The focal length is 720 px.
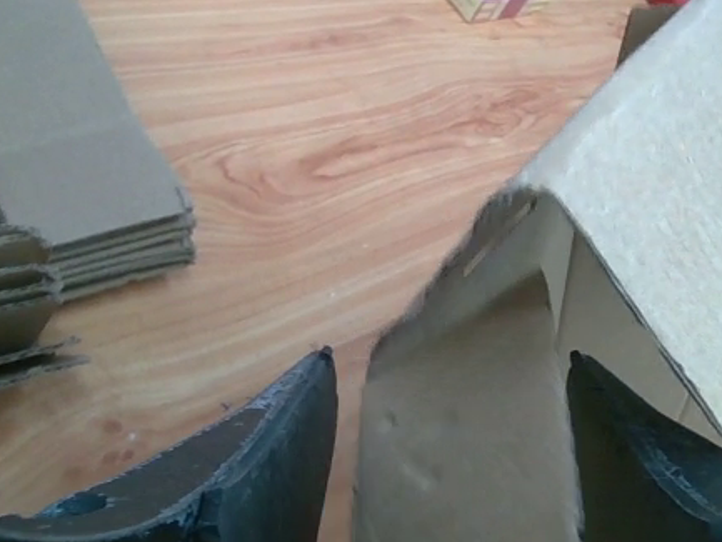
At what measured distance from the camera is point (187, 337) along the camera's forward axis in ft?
0.942

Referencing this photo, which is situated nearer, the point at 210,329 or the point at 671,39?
the point at 671,39

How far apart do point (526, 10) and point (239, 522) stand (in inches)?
21.21

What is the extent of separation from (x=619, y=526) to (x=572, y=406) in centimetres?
3.8

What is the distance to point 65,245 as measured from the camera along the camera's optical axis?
0.810 ft

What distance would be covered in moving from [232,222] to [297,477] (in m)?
0.221

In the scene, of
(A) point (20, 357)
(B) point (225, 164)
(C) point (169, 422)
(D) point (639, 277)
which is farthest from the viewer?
(B) point (225, 164)

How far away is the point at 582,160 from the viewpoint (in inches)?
3.34

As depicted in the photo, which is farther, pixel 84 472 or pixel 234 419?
pixel 84 472

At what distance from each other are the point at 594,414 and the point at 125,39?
12.45 inches

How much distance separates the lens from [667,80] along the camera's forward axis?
100mm

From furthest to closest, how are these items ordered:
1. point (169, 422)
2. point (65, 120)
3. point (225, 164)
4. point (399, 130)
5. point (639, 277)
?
1. point (399, 130)
2. point (225, 164)
3. point (65, 120)
4. point (169, 422)
5. point (639, 277)

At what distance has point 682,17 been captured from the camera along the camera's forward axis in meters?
0.110

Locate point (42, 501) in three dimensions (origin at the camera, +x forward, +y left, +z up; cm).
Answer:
(23.7, 9.8, -7.2)

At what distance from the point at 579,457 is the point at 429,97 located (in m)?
0.335

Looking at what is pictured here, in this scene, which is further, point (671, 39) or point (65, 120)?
point (65, 120)

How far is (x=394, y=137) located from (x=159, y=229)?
0.178 meters

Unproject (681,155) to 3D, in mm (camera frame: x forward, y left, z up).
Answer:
(98, -45, 16)

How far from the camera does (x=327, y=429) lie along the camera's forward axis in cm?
14.3

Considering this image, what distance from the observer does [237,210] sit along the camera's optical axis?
0.331 metres

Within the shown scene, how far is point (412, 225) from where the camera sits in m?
0.370

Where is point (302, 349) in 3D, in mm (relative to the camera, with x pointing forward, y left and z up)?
(304, 23, -32)

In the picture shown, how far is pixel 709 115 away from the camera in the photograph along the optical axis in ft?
0.343
